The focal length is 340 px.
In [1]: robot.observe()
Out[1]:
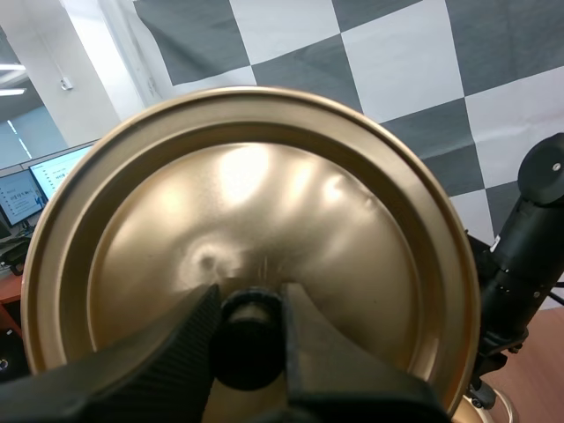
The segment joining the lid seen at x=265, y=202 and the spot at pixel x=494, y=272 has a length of 262 mm.
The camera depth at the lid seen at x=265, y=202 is 142 mm.
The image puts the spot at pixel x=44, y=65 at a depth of 2959 mm.
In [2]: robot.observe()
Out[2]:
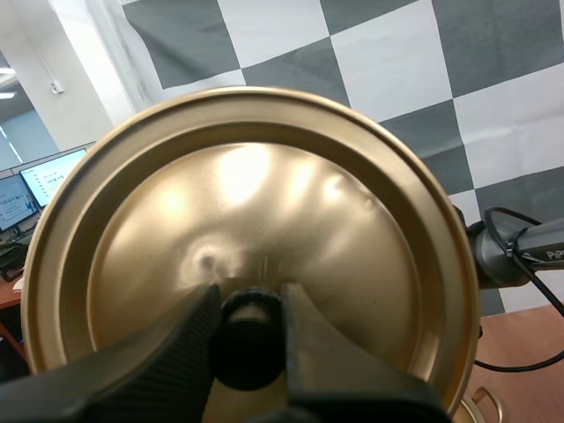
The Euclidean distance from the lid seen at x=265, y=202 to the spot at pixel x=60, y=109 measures 3635 mm.
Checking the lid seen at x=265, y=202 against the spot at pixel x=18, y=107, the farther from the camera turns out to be the spot at pixel x=18, y=107.
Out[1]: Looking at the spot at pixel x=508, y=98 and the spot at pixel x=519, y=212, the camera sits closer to the spot at pixel x=519, y=212.
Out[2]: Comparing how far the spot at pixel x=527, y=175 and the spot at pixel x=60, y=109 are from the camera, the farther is the spot at pixel x=60, y=109.
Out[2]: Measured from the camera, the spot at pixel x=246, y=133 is 141 mm away.
